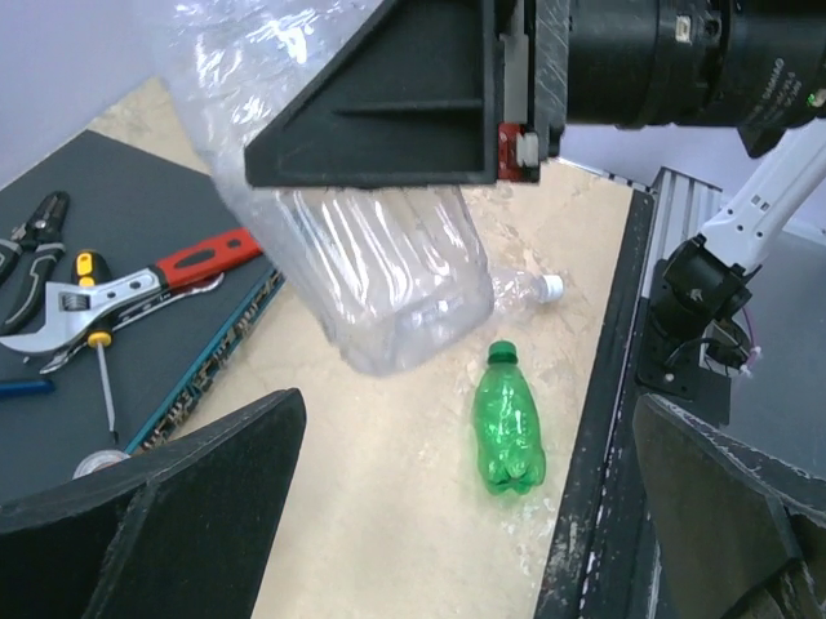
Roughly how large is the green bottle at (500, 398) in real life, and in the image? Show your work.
True size ≈ 15.3 cm
Endpoints: (491, 346), (516, 492)
Apparent size = sqrt((516 - 491)^2 + (492 - 346)^2) = 148 px
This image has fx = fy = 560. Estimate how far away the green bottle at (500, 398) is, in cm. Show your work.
Depth = focal length * true size / apparent size = 560 * 15.3 / 148 = 57.9 cm
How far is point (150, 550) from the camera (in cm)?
8.1
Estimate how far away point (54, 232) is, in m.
0.542
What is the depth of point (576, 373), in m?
0.627
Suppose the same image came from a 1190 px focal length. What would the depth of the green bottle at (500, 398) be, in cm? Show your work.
Depth = focal length * true size / apparent size = 1190 * 15.3 / 148 = 123.0 cm
